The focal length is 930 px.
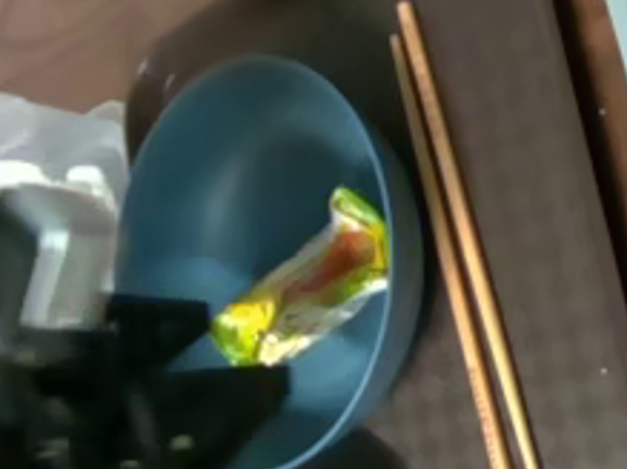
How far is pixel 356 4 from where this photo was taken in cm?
48.2

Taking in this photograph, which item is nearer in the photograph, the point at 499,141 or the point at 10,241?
the point at 10,241

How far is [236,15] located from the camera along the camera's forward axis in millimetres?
545

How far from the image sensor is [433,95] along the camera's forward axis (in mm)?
437

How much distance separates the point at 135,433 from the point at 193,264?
191 millimetres

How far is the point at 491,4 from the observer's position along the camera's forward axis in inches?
16.54

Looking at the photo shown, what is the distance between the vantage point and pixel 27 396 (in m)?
0.348

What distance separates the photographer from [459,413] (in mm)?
416

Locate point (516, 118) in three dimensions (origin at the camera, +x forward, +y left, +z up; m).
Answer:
(0.405, -0.090, 0.052)

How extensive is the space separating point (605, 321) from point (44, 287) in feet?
0.683

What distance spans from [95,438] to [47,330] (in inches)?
1.64

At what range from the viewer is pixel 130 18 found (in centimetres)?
63.1

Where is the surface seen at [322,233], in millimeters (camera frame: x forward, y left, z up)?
(456, -6, 1)

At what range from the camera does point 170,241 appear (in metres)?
0.530

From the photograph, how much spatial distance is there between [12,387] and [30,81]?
41.1 cm

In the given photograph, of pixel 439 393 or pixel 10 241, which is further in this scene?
pixel 439 393

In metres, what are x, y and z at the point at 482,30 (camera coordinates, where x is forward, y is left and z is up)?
(0.422, -0.078, 0.094)

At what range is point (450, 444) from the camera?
0.419 meters

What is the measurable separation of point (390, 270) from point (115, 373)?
0.385 feet

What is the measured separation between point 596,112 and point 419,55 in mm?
100
